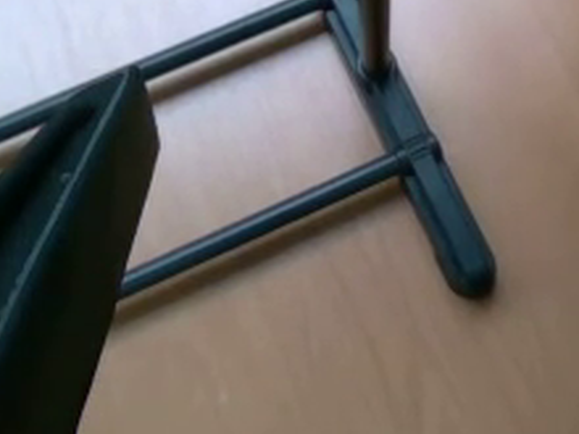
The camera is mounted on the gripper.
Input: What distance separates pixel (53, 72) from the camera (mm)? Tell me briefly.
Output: From where the picture was taken, pixel (53, 72) is about 819 mm away.
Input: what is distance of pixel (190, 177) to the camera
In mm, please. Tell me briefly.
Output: Pixel (190, 177) sits 787 mm from the camera.
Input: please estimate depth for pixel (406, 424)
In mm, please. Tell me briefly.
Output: Seen from the camera, pixel (406, 424) lies at a depth of 712 mm.
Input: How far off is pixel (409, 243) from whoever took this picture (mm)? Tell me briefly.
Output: The camera sees pixel (409, 243) at a depth of 750 mm.
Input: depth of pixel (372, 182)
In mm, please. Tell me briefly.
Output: From the viewpoint of this photo, pixel (372, 182) is 745 mm away.
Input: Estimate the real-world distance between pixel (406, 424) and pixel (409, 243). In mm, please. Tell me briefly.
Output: distance from pixel (406, 424) to pixel (409, 243) is roughly 152 mm
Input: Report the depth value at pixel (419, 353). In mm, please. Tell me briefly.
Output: The distance between the lens and pixel (419, 353) is 726 mm.
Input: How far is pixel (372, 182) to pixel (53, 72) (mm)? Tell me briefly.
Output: The vector from pixel (372, 182) to pixel (53, 72) has a length of 314 mm.
